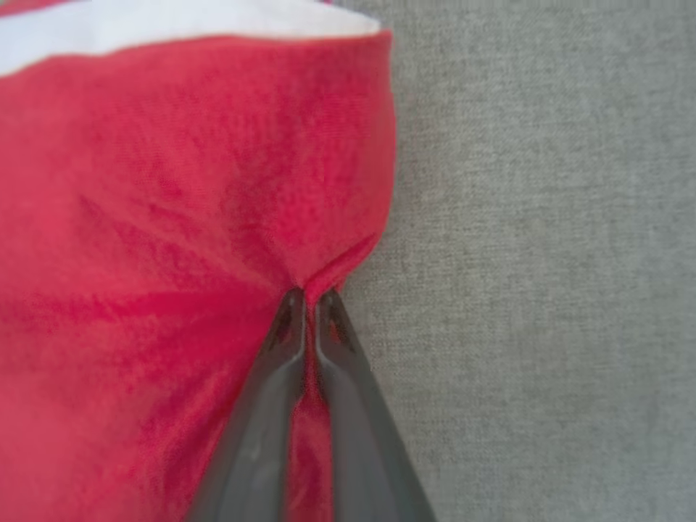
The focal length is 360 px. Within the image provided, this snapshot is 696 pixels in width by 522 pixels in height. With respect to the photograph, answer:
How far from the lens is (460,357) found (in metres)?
0.100

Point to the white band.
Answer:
(114, 36)

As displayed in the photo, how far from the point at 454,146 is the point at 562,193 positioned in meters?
0.031

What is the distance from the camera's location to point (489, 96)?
97 millimetres

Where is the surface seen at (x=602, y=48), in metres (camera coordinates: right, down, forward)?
(0.067, -0.056, 0.095)

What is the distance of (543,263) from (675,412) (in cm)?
5.4

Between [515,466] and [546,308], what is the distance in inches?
1.80

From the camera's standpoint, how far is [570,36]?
0.096m

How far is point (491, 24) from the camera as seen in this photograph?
9.7cm

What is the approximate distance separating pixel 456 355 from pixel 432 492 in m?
0.042

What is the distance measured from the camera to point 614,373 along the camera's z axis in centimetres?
9.8

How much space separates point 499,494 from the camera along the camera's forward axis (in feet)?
0.338

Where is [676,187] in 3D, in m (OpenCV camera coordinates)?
(0.085, -0.019, 0.094)

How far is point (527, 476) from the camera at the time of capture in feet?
0.334

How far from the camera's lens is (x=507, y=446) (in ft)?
0.333
